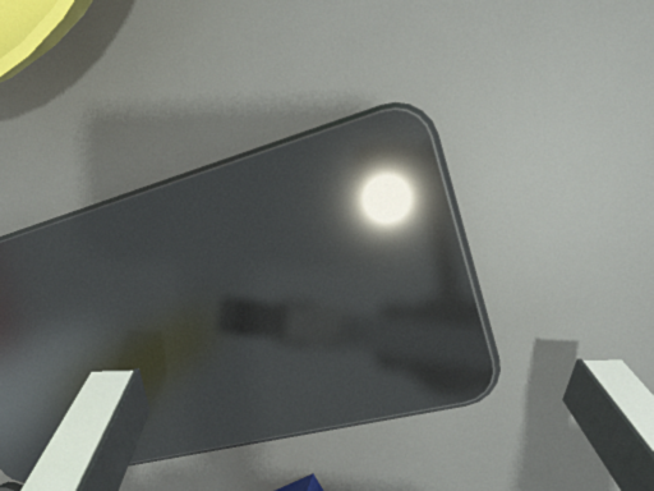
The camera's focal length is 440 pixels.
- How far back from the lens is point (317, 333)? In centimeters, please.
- 11.1 centimeters
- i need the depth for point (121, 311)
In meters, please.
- 0.122 meters
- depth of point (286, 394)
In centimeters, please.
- 11.6 centimeters
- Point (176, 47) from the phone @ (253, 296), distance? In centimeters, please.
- 6.9 centimeters
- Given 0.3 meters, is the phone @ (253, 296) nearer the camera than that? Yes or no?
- Yes
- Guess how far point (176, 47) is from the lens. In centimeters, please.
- 11.7 centimeters
